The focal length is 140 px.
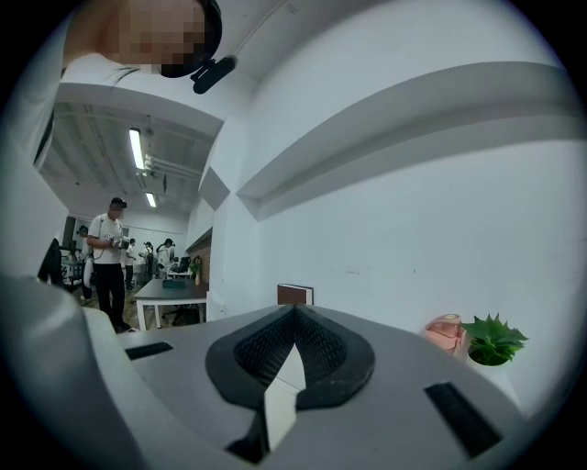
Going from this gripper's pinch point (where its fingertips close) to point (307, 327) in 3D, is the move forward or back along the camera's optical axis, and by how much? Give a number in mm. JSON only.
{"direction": "back", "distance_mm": 21}

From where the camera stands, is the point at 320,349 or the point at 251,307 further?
the point at 251,307

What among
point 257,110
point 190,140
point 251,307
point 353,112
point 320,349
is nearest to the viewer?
point 320,349

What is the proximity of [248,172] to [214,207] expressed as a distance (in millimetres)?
501

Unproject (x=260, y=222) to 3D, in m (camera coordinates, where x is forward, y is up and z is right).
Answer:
(0.805, 0.076, -0.199)

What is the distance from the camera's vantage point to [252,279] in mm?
748

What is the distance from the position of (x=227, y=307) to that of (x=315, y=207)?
0.64m

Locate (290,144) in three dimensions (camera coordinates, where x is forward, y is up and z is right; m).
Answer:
(0.436, 0.318, -0.015)

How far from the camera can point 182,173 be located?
2306 mm

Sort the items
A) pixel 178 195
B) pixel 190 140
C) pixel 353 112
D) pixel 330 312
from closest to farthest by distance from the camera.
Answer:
pixel 330 312 → pixel 353 112 → pixel 190 140 → pixel 178 195

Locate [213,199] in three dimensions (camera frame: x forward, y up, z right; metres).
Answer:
(0.902, 0.258, -0.587)

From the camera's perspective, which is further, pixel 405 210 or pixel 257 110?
pixel 257 110

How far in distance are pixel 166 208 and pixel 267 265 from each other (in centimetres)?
600.6

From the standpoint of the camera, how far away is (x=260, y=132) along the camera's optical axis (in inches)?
25.54

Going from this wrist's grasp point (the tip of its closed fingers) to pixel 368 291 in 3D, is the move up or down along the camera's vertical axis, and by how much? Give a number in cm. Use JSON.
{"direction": "down", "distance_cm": 10.7}

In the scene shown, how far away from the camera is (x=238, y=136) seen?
0.81 metres

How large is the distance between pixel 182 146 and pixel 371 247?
132.35 inches

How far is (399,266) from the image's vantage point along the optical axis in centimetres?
30.5

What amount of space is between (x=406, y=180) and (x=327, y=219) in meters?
0.28

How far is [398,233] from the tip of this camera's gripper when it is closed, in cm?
35.6

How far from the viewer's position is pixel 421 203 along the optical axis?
10.96 inches

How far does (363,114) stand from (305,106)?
23.8 cm

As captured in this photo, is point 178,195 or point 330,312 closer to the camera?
point 330,312

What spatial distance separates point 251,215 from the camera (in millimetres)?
813

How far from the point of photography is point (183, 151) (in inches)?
81.73

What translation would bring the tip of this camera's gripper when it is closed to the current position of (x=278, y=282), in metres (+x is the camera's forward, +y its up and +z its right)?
(0.521, -0.167, -0.069)

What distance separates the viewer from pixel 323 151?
18.32 inches
